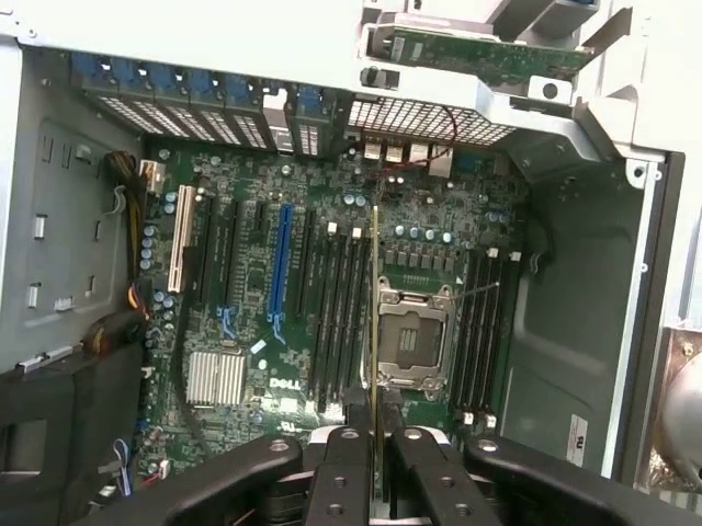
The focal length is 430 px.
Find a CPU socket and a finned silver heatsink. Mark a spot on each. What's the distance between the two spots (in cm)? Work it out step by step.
CPU socket: pixel (415, 328), depth ≈ 37.4 cm
Finned silver heatsink: pixel (215, 375), depth ≈ 36.1 cm
Offset across the image ≈ 17.3 cm
Depth offset = 37.4 − 36.1 = 1.3 cm
Straight-line distance = √(offset across the image² + depth offset²) = √(17.3² + 1.3²) = 17.3 cm
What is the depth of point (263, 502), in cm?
9.4
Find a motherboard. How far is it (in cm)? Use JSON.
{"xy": [276, 284], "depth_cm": 35.9}
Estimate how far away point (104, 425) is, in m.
0.285
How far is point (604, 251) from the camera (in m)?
0.276
